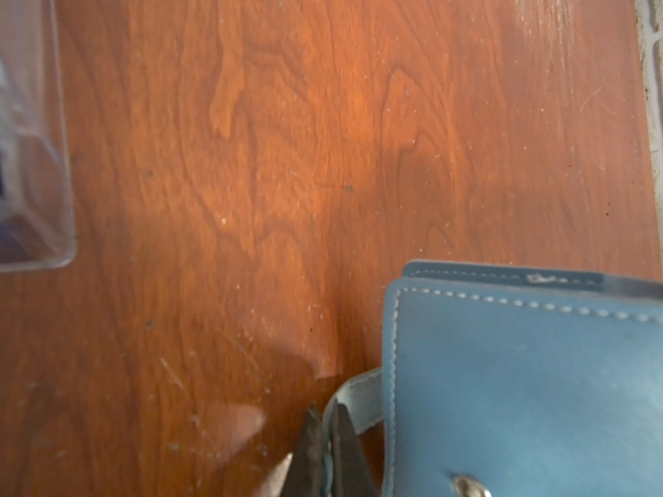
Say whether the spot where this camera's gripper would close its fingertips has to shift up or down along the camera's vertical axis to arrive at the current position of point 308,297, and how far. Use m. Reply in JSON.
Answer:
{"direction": "up", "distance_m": 0.037}

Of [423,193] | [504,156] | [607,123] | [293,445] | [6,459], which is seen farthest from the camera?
[607,123]

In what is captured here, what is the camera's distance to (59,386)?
66 mm

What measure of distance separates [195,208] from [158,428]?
60mm

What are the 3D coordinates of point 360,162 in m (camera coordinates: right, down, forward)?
(0.013, -0.034, 0.123)

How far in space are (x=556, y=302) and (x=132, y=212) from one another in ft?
0.356

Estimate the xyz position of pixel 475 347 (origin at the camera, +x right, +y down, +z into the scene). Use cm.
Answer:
(3.6, 2.3, 7.0)

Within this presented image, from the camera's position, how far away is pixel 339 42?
4.86 inches

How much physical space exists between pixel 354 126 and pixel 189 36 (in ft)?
0.215

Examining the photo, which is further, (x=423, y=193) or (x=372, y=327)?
(x=423, y=193)

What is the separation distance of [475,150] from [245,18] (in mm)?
138

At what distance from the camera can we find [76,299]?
0.070 m

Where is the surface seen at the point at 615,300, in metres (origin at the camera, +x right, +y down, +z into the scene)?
(0.058, 0.010, 0.058)

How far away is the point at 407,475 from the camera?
84 millimetres

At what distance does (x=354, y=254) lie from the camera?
0.384 ft

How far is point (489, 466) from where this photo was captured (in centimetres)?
7.1

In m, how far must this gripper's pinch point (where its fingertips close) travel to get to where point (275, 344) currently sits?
0.029

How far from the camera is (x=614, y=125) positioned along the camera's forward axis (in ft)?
1.047

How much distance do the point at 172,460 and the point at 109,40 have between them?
11.2 cm

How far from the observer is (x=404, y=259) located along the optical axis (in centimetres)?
13.2

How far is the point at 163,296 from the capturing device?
0.080 m

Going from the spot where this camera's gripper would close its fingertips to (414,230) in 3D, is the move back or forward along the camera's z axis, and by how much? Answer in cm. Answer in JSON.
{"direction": "forward", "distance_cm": 4.5}

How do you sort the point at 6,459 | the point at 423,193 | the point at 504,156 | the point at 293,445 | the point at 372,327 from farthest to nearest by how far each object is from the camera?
the point at 504,156, the point at 423,193, the point at 372,327, the point at 293,445, the point at 6,459

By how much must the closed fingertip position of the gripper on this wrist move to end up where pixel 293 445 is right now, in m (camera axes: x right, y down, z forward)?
(-0.011, 0.010, 0.003)

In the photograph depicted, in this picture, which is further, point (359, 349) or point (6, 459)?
point (359, 349)
